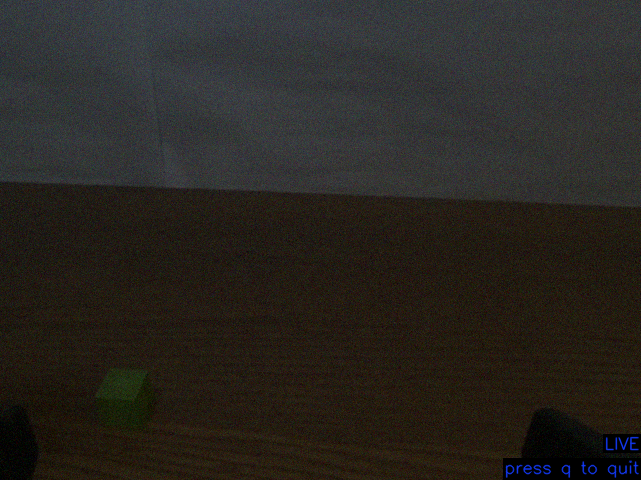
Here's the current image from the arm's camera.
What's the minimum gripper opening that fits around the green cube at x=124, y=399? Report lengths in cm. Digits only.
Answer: 3.6
